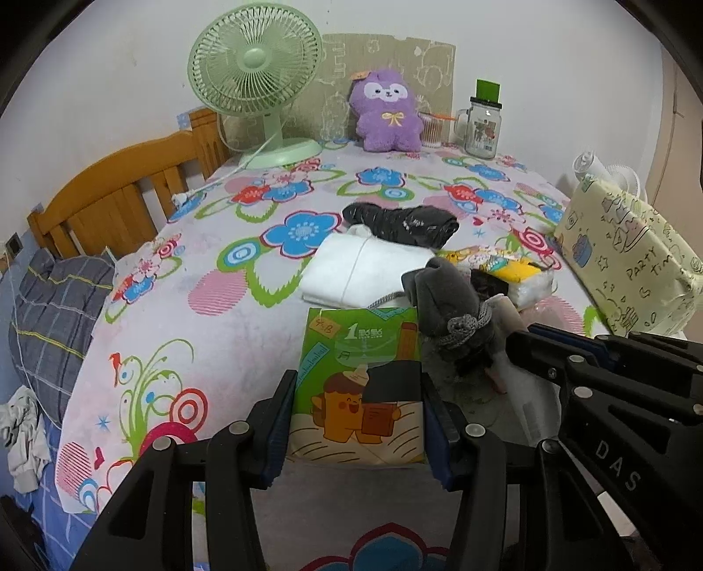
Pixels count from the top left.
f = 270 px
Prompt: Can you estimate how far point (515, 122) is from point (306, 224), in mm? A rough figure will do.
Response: 704

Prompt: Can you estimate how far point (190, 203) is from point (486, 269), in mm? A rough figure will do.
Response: 419

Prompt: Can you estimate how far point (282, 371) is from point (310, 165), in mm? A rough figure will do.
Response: 390

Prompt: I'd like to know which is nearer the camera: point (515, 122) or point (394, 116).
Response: point (394, 116)

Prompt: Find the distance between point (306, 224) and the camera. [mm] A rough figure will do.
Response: 275

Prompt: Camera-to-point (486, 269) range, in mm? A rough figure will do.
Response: 154

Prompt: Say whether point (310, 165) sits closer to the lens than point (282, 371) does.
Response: no

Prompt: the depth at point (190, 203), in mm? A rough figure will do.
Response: 349

